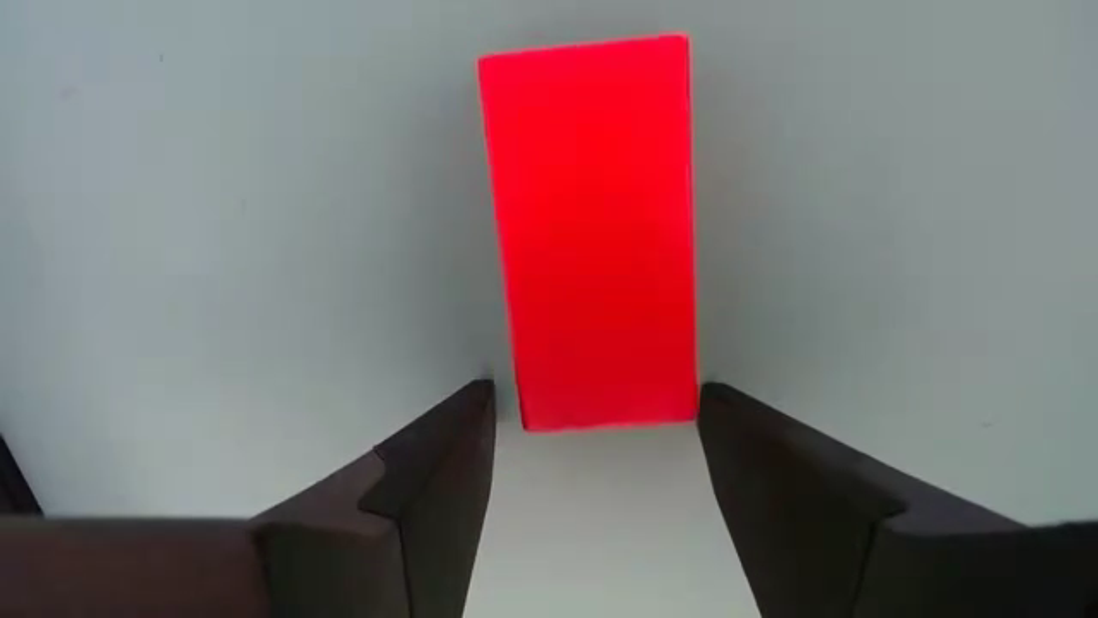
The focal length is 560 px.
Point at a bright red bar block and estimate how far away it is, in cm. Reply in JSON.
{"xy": [585, 103], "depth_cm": 7.5}
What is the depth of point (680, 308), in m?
0.084
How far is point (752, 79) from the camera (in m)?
0.086
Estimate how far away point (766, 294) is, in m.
0.096
